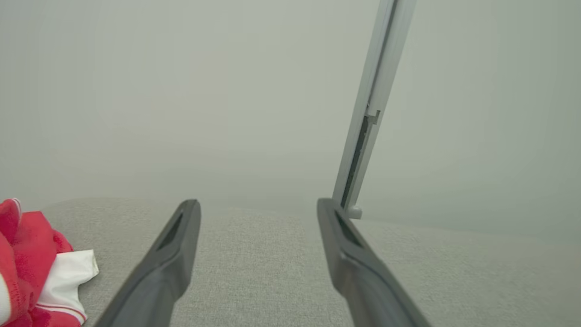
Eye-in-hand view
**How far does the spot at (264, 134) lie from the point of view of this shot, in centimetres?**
76.2 centimetres

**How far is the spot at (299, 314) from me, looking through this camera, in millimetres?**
281 millimetres

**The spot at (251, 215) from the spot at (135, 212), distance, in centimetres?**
17.9 centimetres

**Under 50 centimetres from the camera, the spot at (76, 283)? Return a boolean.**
true

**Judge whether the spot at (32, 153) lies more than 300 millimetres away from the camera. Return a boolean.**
true

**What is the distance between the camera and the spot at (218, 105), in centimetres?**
72.6 centimetres

